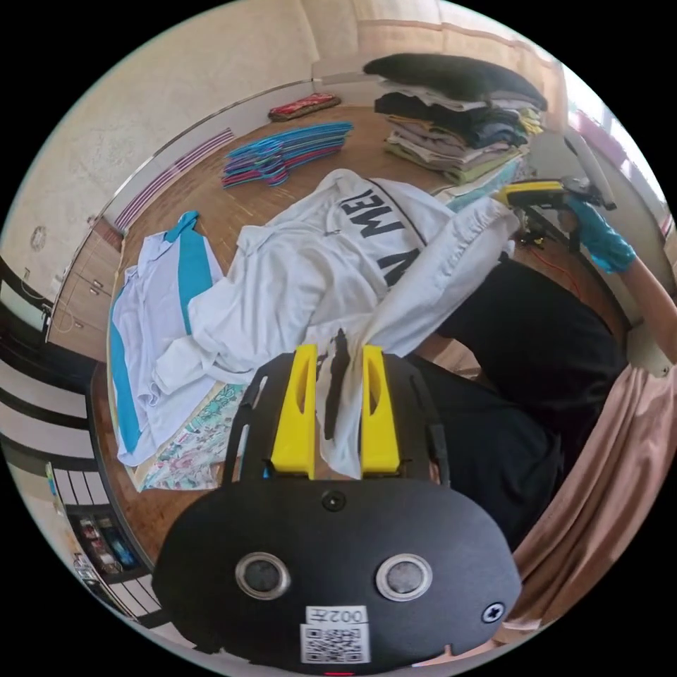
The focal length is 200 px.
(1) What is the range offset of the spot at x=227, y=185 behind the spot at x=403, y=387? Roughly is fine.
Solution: 445 millimetres
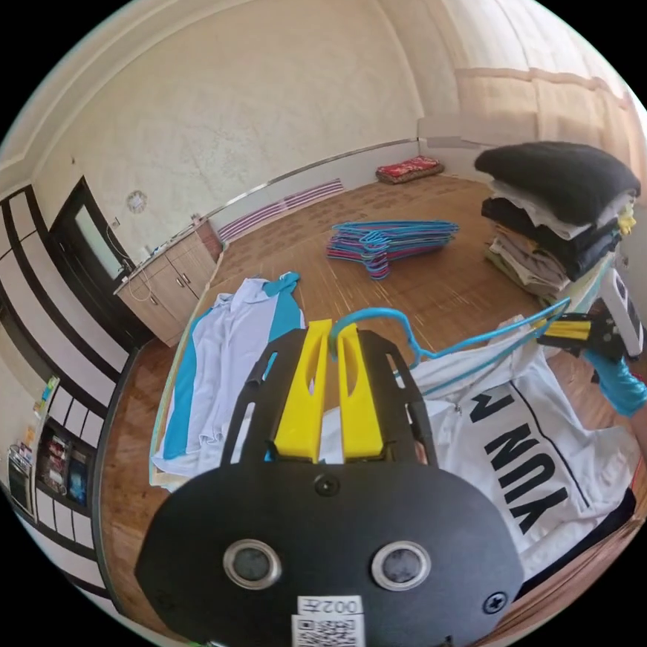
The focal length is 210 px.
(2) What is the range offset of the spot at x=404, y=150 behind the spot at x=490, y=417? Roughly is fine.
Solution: 1310 millimetres
